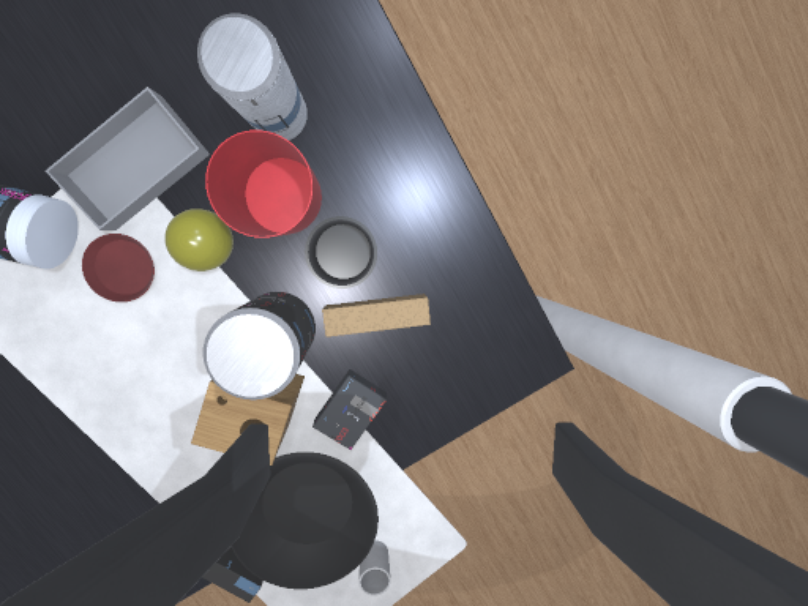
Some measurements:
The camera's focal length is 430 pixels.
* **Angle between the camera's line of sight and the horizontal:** 80°
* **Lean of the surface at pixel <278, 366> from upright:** 90°
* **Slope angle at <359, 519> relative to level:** 43°
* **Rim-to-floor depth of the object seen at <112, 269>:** 0.4 inches
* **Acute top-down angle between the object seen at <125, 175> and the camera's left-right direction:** 38°
